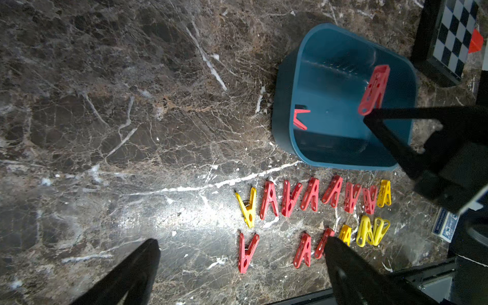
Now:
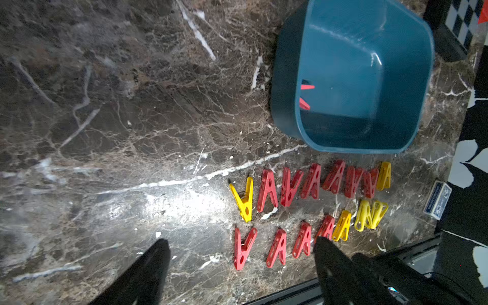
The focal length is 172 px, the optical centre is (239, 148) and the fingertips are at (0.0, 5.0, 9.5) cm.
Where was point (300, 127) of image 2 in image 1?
[294, 145]
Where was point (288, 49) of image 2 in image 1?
[285, 80]
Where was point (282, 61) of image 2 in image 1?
[281, 90]
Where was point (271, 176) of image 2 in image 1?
[272, 188]
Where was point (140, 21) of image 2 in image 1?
[171, 63]
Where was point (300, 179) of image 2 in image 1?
[300, 191]
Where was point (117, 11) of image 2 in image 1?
[155, 57]
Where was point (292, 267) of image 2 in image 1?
[294, 277]
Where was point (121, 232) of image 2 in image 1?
[144, 228]
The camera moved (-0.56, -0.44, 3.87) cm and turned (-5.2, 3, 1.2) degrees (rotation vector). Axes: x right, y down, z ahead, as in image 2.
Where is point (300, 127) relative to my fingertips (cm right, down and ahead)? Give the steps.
In image 1: (294, 145)
Lens distortion: small
With the camera's turn undone = (294, 145) rotated by (5.2, -3, -1.2) degrees = (284, 128)
Disparity in x = 284 - 300 = -16 px
Pixels from centre = 284 - 239 = 45 px
Depth = (focal length * move right - pixels from centre * move ahead) / disparity = (172 * (-0.56) - 45 * 3.87) / (-16) = (-96.32 - 174.15) / (-16) = -270.47 / (-16) = 16.9 cm
Right of the camera ≈ 6.0 cm
Down from the camera ≈ -1.9 cm
From the fingertips = (right, down, depth) - fingertips = (6.0, -1.9, 16.9) - (0.0, 5.0, 9.5) = (6.0, -6.9, 7.4) cm
If I closed now, would that point be between the fingertips? no
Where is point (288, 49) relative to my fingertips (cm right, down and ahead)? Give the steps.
In image 1: (285, 80)
Lens distortion: small, but non-square pixels can throw off triangulation
Depth by eye ≈ 17.7 cm
Right of the camera ≈ 5.1 cm
Down from the camera ≈ -9.5 cm
From the fingertips = (right, down, depth) - fingertips = (5.1, -9.5, 17.7) - (0.0, 5.0, 9.5) = (5.1, -14.5, 8.2) cm
If I closed now, would that point be between the fingertips? no
